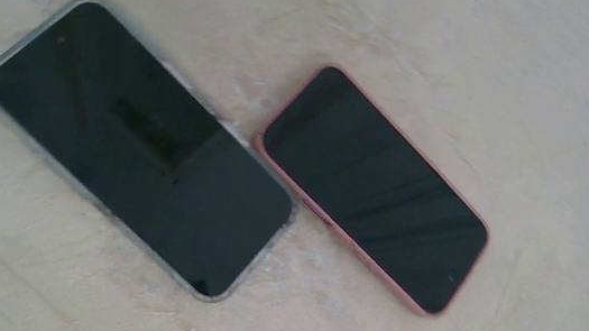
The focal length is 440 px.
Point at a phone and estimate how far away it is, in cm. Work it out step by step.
Location: (353, 167)
Opposite edges: (289, 102), (462, 281)
Size in the image = √((462 - 289)² + (281 - 102)²) = 249 px
True size ≈ 14.5 cm
Depth = focal length × true size / size in the image = 440 × 14.5 / 249 = 25.6 cm
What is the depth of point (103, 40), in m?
0.213
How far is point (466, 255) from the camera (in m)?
0.259
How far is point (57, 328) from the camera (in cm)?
20.2
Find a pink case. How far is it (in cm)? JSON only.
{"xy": [258, 141], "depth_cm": 22.8}
